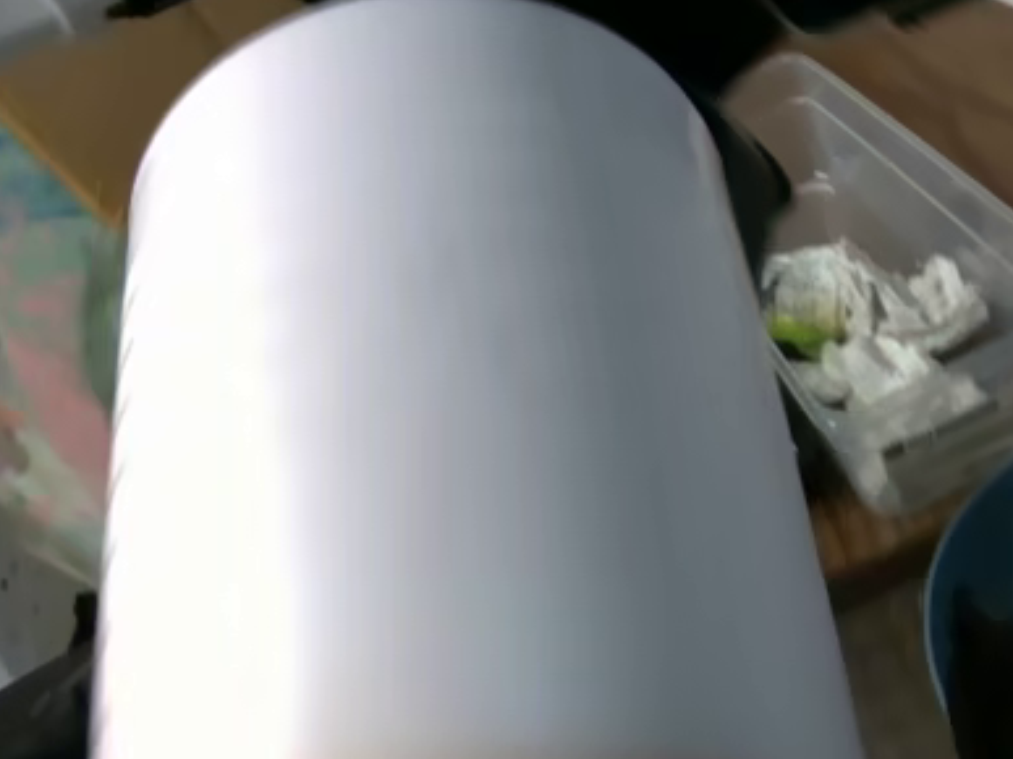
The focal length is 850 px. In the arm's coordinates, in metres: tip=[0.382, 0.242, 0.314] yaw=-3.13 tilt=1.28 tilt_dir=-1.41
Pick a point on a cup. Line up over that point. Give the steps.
Cup: at (448, 433)
Where the gripper would land: (542, 687)
Offset right in the picture ≈ 0.013 m (measured parallel to the ground, though from here the point appears left of the landing spot)
Offset up in the picture ≈ 0.000 m
Picture right, in the arm's axes = (cos(yaw), sin(yaw)) = (cos(-3.13), sin(-3.13)) = (-1.000, -0.012)
Picture up, in the arm's axes = (-sin(yaw), cos(yaw)) = (0.012, -1.000)
Move = offset right · picture right + offset up · picture up = 0.013 · (-1.000, -0.012) + 0.000 · (0.012, -1.000) = (-0.013, 0.000) m
Target = tip + move = (0.382, 0.242) + (-0.013, 0.000) = (0.369, 0.242) m
Distance to move = √((-0.013)² + 0.000²) = 0.013 m
Already lined up (within 0.02 m)? 0.013 < 0.02, so yes
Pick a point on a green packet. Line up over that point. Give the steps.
Green packet: at (799, 331)
Where the gripper would land: (542, 687)
Offset right in the picture ≈ 0.025 m
Offset up in the picture ≈ 0.343 m
Picture right, in the arm's axes = (cos(yaw), sin(yaw)) = (cos(-3.13), sin(-3.13)) = (-1.000, -0.012)
Picture up, in the arm's axes = (-sin(yaw), cos(yaw)) = (0.012, -1.000)
Move = offset right · picture right + offset up · picture up = 0.025 · (-1.000, -0.012) + 0.343 · (0.012, -1.000) = (-0.021, -0.343) m
Target = tip + move = (0.382, 0.242) + (-0.021, -0.343) = (0.361, -0.101) m
Distance to move = √((-0.021)² + (-0.343)²) = 0.344 m
Already lined up (within 0.02 m)? 0.344 ≥ 0.02, so no
